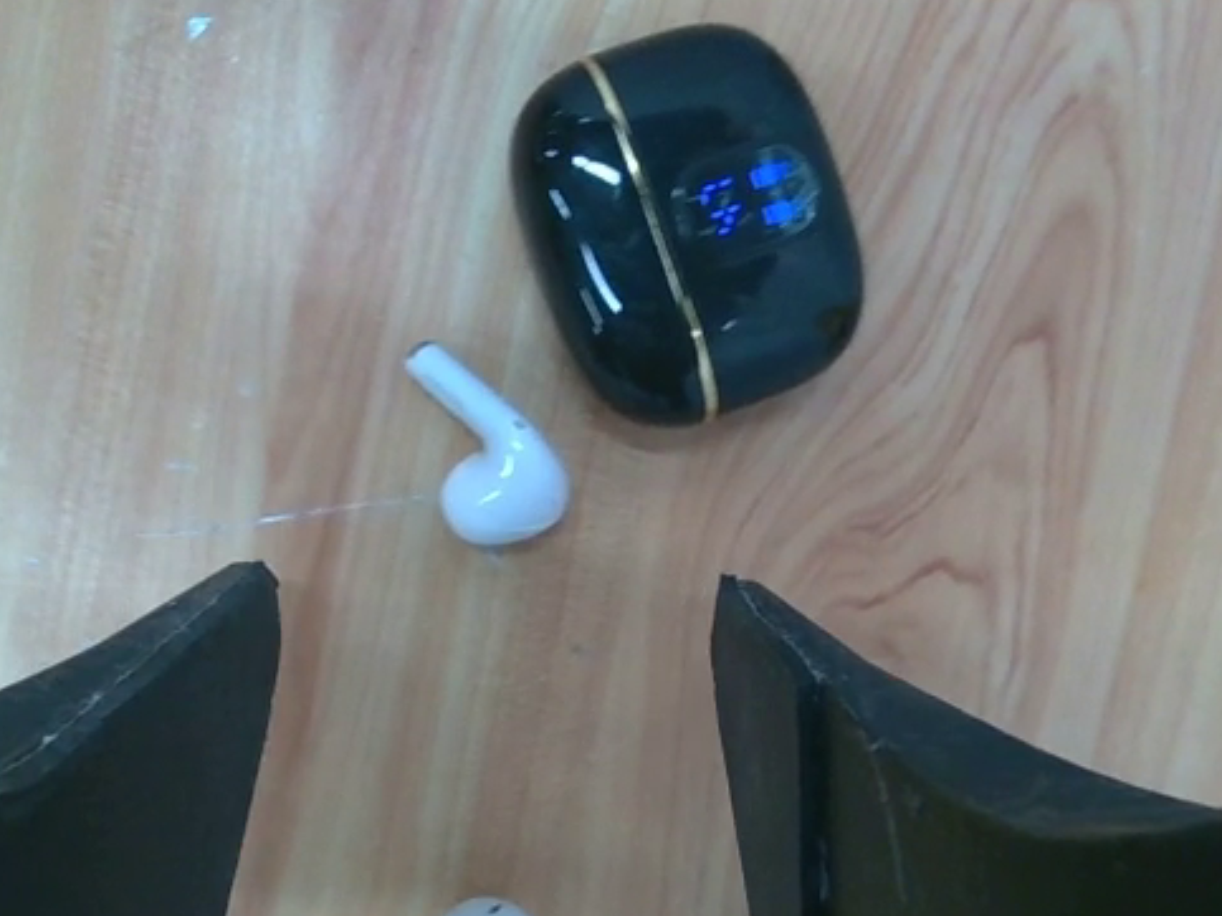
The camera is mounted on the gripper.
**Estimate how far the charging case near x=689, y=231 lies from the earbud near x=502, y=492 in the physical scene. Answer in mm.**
Approx. 45 millimetres.

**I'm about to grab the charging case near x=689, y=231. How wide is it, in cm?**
Approx. 4.3 centimetres.

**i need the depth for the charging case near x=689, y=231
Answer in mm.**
Approx. 145 millimetres.

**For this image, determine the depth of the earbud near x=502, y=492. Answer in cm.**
Approx. 15.7 centimetres.

